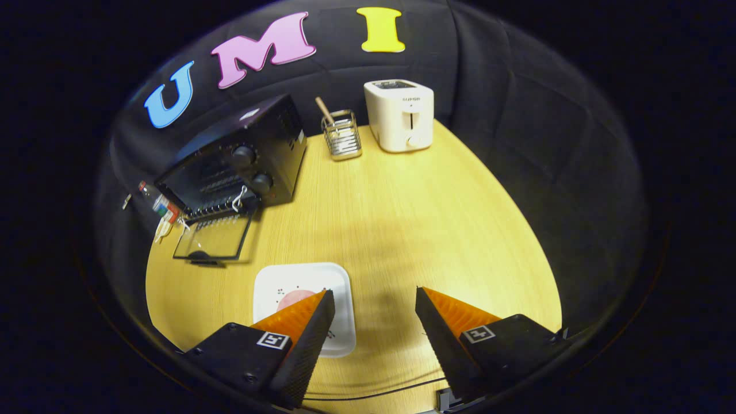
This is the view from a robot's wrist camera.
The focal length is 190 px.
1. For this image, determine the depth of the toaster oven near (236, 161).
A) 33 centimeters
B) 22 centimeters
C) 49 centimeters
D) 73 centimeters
B
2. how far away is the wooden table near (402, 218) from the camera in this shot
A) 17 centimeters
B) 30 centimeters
B
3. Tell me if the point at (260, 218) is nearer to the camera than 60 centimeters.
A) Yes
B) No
A
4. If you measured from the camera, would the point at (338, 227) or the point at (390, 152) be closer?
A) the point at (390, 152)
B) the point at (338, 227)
B
